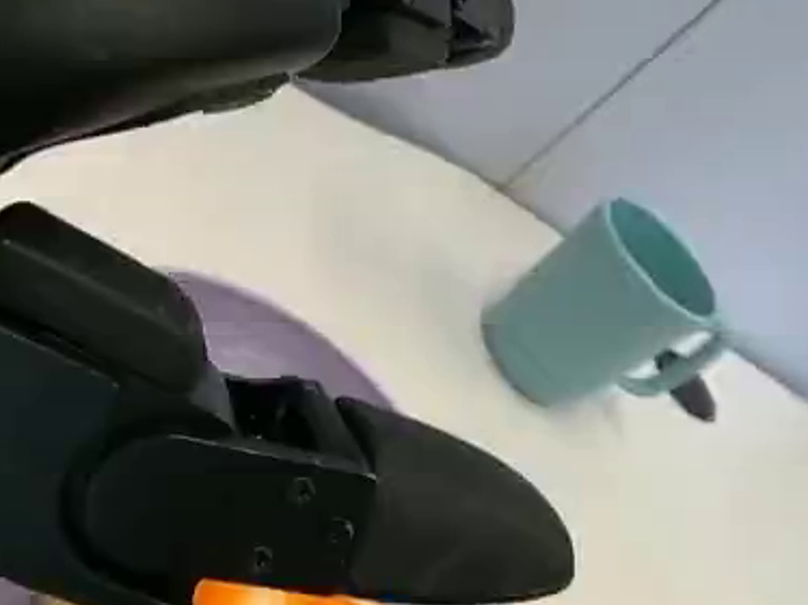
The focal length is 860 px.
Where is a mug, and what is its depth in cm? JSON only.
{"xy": [623, 288], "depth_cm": 40.8}
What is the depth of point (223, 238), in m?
0.394
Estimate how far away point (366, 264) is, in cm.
45.0
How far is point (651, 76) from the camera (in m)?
0.519
